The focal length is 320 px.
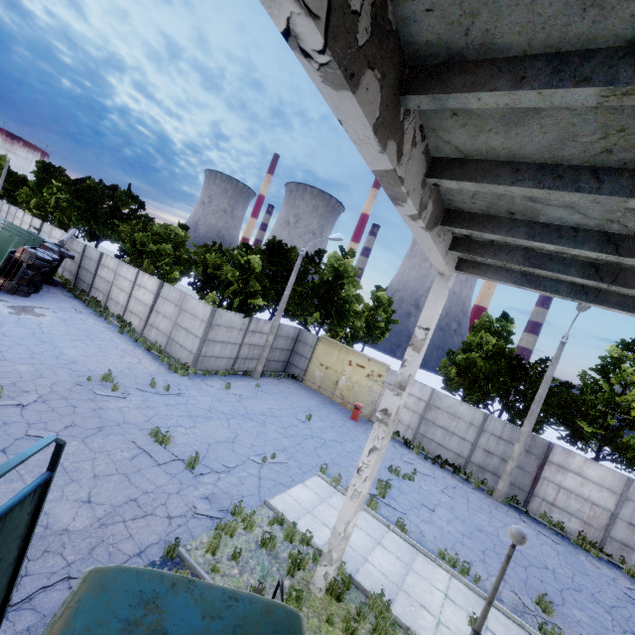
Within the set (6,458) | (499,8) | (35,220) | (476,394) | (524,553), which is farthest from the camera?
(35,220)

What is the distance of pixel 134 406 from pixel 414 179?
12.3 m

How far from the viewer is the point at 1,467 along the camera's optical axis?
193 cm

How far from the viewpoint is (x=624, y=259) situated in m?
3.93

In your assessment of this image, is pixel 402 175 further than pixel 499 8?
Yes

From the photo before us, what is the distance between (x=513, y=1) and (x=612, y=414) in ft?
72.5

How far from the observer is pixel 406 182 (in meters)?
3.65

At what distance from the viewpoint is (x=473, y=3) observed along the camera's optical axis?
2.26 meters

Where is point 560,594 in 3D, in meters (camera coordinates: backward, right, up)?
(-10.33, 7.89, -9.02)

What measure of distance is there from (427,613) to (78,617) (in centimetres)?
877

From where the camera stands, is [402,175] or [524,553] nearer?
[402,175]

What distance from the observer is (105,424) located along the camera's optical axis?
10.1m

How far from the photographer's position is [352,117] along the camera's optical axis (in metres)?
2.72

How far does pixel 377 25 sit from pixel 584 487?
2038cm

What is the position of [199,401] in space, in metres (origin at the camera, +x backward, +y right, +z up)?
(-14.29, -5.29, -3.77)

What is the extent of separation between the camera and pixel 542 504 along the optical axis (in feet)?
51.7

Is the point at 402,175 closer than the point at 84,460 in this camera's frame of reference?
Yes

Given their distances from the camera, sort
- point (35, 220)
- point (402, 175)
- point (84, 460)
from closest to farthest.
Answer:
point (402, 175)
point (84, 460)
point (35, 220)

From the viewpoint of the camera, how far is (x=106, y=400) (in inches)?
452

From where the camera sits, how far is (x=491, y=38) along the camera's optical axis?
2.42 metres

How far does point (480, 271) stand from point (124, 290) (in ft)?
75.8

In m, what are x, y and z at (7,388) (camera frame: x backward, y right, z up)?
(-9.95, -9.72, -2.22)

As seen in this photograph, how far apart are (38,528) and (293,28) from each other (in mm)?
8948
